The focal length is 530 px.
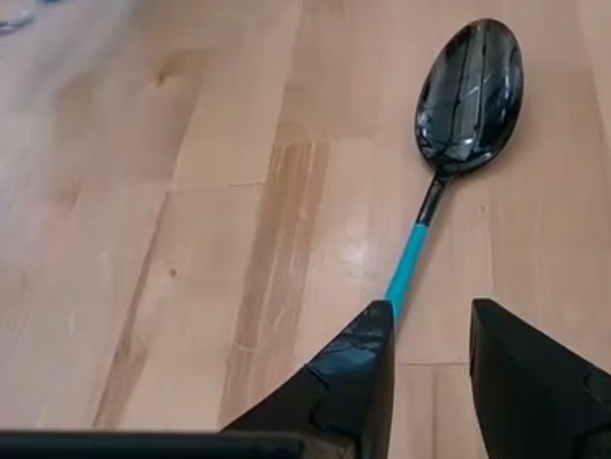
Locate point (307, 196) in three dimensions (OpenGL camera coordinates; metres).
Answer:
(0.002, 0.014, -0.220)

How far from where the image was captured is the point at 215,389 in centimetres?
18.6

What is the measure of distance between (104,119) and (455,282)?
0.667 feet

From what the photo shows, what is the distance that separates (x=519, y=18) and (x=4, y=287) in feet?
0.86

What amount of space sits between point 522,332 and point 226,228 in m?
0.16

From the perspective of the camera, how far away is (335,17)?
11.08 inches

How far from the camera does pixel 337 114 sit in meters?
0.24

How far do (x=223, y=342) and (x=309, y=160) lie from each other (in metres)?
0.09

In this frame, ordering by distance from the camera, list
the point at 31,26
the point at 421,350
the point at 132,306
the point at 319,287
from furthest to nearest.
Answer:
the point at 31,26
the point at 132,306
the point at 319,287
the point at 421,350

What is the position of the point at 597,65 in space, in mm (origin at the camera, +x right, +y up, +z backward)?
(126, 71, -214)

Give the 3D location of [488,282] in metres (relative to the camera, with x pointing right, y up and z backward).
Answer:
(0.064, -0.018, -0.176)

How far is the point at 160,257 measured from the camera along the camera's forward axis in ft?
0.74

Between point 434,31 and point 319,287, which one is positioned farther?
point 434,31

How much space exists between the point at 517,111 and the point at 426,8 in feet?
0.32

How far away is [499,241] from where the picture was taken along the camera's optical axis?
7.21 inches

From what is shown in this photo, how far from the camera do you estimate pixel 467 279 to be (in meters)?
0.18

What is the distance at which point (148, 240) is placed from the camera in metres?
0.23

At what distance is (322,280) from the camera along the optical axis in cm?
19.7

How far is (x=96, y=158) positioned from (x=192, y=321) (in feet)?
0.37

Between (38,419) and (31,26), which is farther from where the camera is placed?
(31,26)

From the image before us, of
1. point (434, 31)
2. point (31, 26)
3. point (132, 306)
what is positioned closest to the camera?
point (132, 306)

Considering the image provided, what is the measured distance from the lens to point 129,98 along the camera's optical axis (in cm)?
29.3

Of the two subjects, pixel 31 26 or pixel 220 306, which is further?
pixel 31 26
